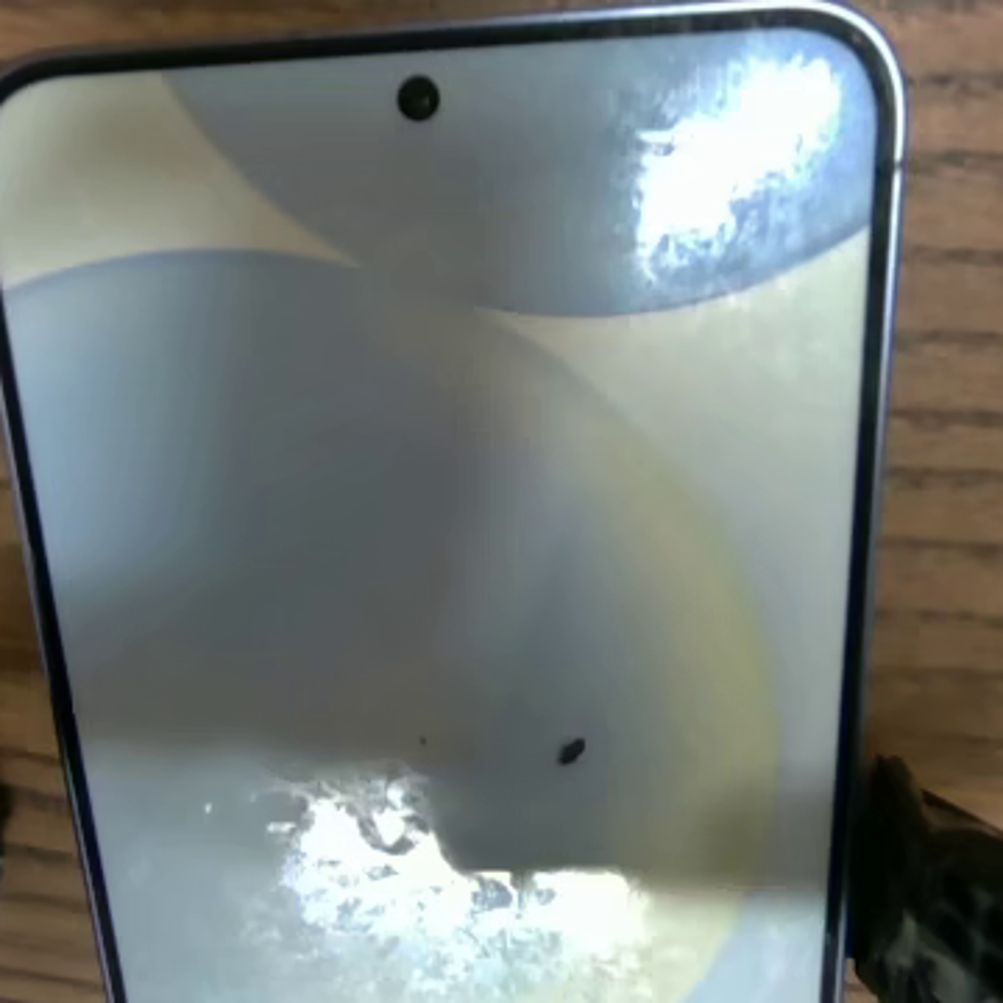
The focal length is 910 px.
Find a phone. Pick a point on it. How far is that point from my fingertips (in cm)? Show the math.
Where the fingertips would meet: pixel (421, 824), depth ≈ 9.5 cm
Phone: pixel (438, 282), depth ≈ 7.2 cm
Ahead = object depth - fingertip depth = 7.2 - 9.5 = -2.3 cm
Right of the fingertips ≈ 0.2 cm
Down from the fingertips ≈ -5.1 cm
Total distance = sqrt(ahead^2 + right^2 + down^2) = sqrt((-2.3)^2 + 0.2^2 + (-5.1)^2) = 5.6 cm
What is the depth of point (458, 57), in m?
0.068
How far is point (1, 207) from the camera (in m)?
0.071
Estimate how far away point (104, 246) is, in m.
0.072
